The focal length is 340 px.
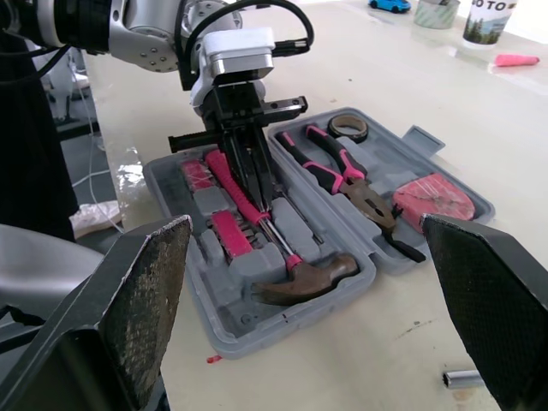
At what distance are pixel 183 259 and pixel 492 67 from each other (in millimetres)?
623

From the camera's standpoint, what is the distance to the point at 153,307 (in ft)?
0.236

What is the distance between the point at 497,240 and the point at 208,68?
21.2 centimetres

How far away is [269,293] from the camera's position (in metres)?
0.216

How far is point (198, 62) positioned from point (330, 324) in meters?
0.226

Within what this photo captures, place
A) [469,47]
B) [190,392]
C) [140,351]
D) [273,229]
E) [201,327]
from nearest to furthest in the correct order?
[140,351], [190,392], [201,327], [273,229], [469,47]

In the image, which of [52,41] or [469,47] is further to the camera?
[469,47]

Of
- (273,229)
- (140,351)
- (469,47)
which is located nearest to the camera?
(140,351)

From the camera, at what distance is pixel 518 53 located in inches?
22.15

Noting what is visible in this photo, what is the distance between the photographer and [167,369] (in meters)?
0.197

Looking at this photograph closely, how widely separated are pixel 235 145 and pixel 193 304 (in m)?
0.127

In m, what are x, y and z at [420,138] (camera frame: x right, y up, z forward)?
(0.147, 0.071, 0.331)

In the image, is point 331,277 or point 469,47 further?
point 469,47

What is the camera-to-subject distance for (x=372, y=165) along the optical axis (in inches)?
12.41

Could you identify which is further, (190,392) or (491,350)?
(190,392)

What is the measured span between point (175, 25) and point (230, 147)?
0.380 feet

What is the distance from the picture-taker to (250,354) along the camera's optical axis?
203mm

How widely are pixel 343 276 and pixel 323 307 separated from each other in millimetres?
29

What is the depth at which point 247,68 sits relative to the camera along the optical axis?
0.222m

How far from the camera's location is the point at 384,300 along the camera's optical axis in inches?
9.04

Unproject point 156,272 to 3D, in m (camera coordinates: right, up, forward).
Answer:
(-0.026, -0.014, 0.074)

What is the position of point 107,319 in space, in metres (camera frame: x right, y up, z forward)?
(-0.028, -0.019, 0.056)

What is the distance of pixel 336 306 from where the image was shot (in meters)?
0.218
